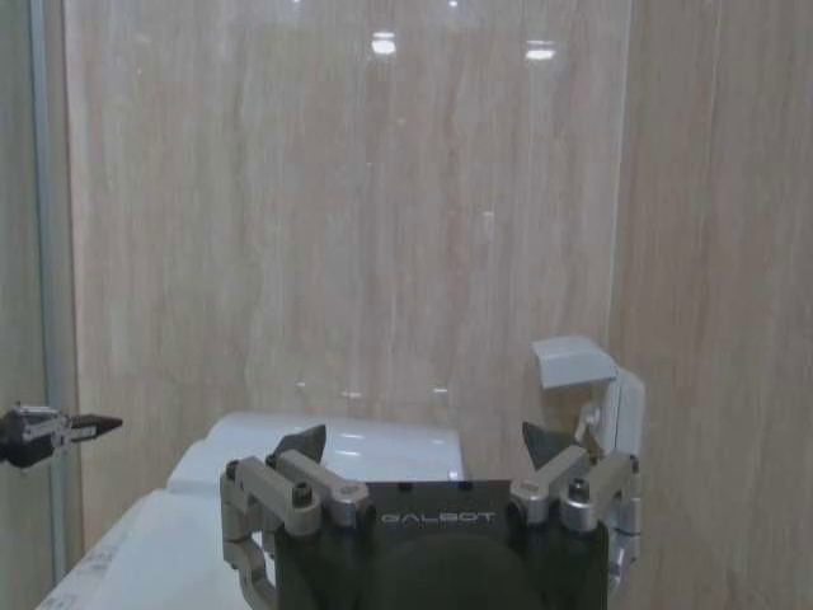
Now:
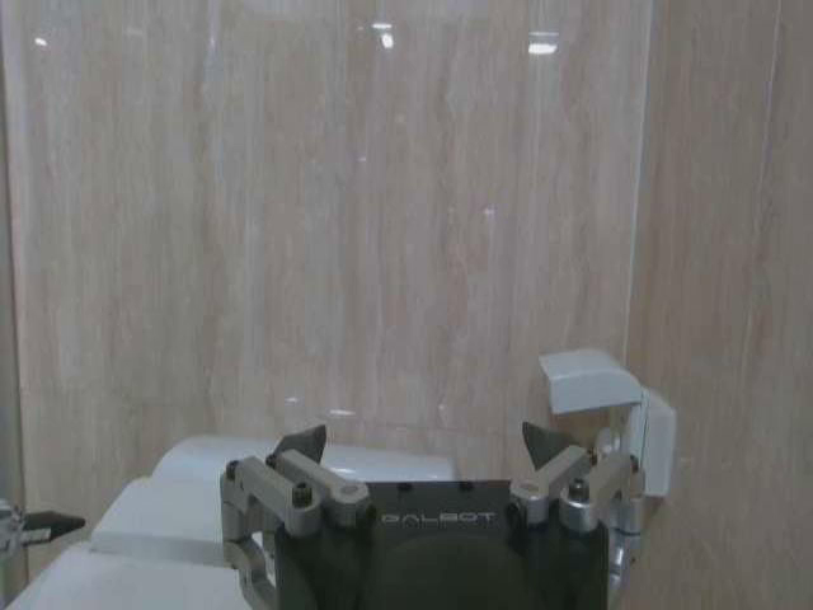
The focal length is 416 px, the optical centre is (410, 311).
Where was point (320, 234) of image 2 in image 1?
[343, 238]
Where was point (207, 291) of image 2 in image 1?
[243, 288]
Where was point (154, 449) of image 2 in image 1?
[196, 427]
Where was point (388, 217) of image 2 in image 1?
[401, 223]
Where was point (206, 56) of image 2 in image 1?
[243, 84]
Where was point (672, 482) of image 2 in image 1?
[642, 443]
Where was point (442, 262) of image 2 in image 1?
[448, 262]
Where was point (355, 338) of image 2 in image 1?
[372, 328]
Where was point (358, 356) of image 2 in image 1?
[376, 344]
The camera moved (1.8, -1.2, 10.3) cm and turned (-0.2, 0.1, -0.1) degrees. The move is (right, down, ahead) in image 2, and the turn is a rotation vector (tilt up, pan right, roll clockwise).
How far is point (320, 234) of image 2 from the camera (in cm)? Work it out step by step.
Match in image 1: (343, 238)
Lens distortion: small, but non-square pixels can throw off triangulation
Estimated depth ≈ 67.7 cm
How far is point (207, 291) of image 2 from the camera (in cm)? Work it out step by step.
Match in image 1: (243, 288)
Lens distortion: small
Without the rotation = (243, 288) rotated by (0.2, -0.1, 0.1) degrees = (242, 286)
Disparity in x = 242 - 207 = 35 px
Pixels from centre = 242 - 410 = -168 px
Depth = (focal length * move right - pixels from centre * move ahead) / disparity = (416 * 1.8 - (-168) * 10.3) / 35 = (748.8 - (-1730.4)) / 35 = 2479.2 / 35 = 70.8 cm
